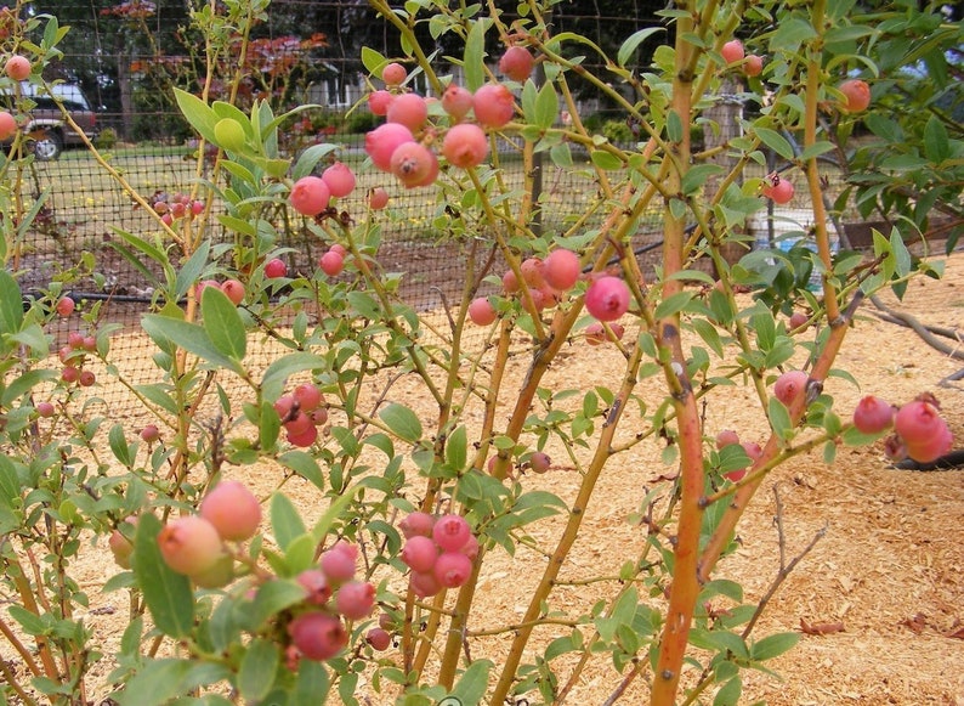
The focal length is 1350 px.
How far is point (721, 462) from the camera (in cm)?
46.3
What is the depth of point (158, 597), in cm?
28.5
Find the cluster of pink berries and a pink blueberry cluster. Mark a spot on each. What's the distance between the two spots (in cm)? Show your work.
Cluster of pink berries: at (457, 139), depth ≈ 33.0 cm
Pink blueberry cluster: at (437, 552), depth ≈ 38.1 cm
Difference across the image ≈ 10.9 cm
Depth difference = 38.1 − 33.0 = 5.1 cm
Straight-line distance = √(difference across the image² + depth difference²) = √(10.9² + 5.1²) = 12.0 cm
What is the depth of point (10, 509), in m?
0.438
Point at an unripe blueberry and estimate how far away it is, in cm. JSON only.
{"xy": [190, 544], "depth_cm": 27.0}
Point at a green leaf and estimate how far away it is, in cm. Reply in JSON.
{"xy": [162, 582], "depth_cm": 28.5}
